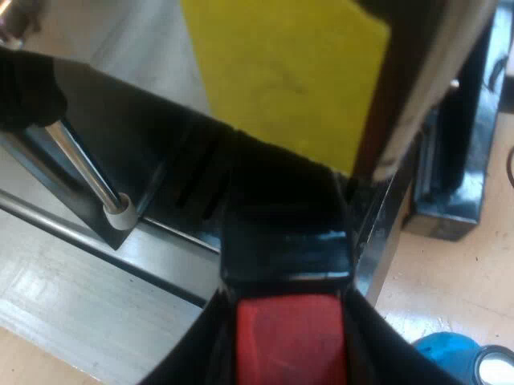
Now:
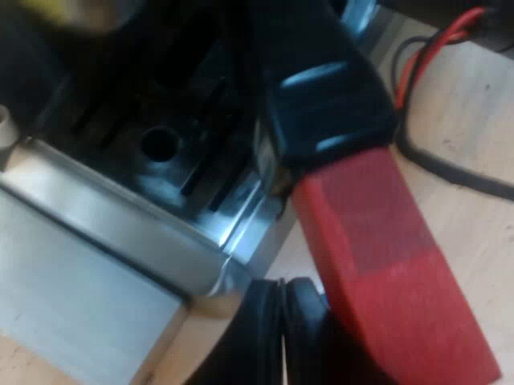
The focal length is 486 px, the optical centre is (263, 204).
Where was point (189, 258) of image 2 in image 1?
hidden
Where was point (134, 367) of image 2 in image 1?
out of view
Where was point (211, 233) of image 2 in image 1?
hidden
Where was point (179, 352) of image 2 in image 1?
out of view
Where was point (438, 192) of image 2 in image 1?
out of view
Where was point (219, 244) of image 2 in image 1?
hidden
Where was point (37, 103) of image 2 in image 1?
[145, 183]
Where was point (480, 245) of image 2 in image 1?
out of view
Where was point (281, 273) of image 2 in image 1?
hidden
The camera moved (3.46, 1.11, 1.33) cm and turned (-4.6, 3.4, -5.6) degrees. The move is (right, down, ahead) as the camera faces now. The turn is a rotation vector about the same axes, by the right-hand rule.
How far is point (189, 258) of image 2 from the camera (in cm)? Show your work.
Same point in image 1: hidden, so can't triangulate
Depth by eye ≈ 22.9 cm
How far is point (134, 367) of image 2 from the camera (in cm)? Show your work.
Same point in image 1: out of view, so can't triangulate
Depth by eye ≈ 21.8 cm
